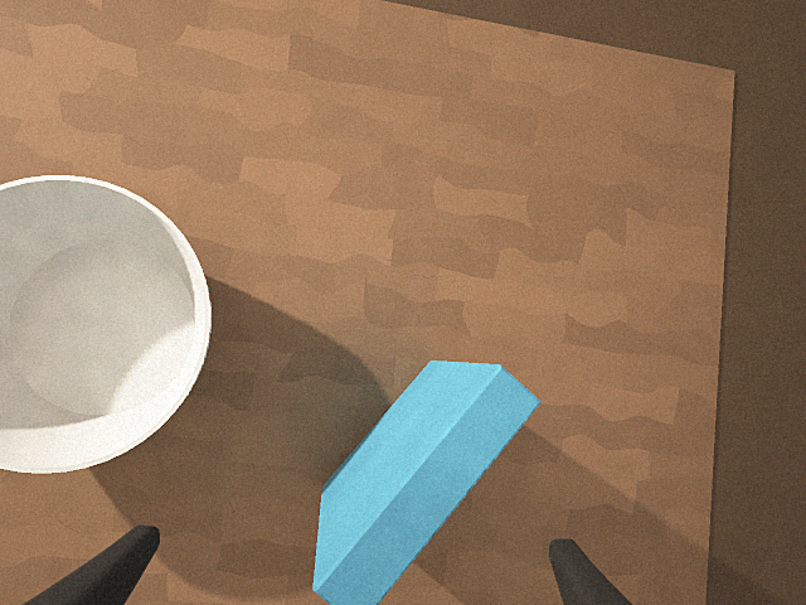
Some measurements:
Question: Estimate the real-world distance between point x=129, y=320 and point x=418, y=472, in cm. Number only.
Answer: 16.0

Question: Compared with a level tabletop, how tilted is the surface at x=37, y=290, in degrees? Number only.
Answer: 0

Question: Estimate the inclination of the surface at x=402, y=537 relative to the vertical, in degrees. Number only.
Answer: 90

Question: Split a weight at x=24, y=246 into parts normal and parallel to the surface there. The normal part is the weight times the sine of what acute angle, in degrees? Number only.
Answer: 23

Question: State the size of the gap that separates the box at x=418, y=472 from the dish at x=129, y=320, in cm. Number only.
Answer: 6.5

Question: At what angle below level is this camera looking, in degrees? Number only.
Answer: 81

